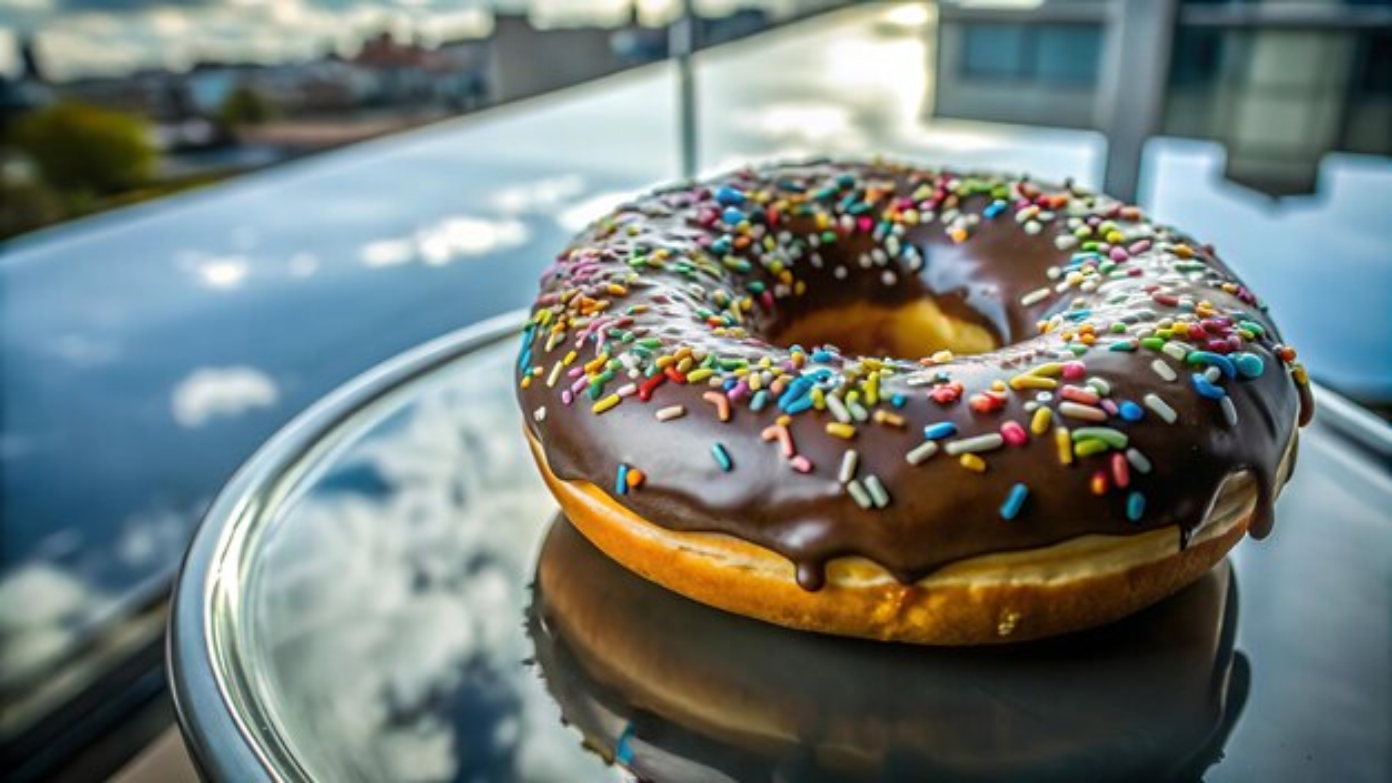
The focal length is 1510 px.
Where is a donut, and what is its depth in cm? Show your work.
Position in the image: (903, 401)
Edges: (516, 368), (1297, 428)
Size in pixels = sqrt((1297 - 516)^2 + (428 - 368)^2) = 783 px
Real size: about 9.5 cm
Depth = focal length * real size / size in pixels = 1510 * 9.5 / 783 = 18.3 cm
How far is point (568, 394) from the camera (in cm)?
19.1
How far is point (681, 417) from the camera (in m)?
0.181
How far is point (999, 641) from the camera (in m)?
0.182
